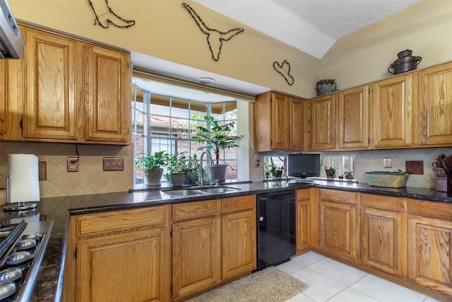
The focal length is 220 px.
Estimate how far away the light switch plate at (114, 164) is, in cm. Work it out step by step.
Edge pixels: (102, 163), (124, 163)
Physical span ≈ 20.3 cm
Apparent span = 124 − 102 = 22 px
Depth = focal length × physical span ÷ apparent span = 220 × 20.3 ÷ 22 = 203.0 cm
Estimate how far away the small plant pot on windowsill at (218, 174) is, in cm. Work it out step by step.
Edge pixels: (219, 163), (219, 182)
Physical span ≈ 23.9 cm
Apparent span = 182 − 163 = 19 px
Depth = focal length × physical span ÷ apparent span = 220 × 23.9 ÷ 19 = 276.7 cm
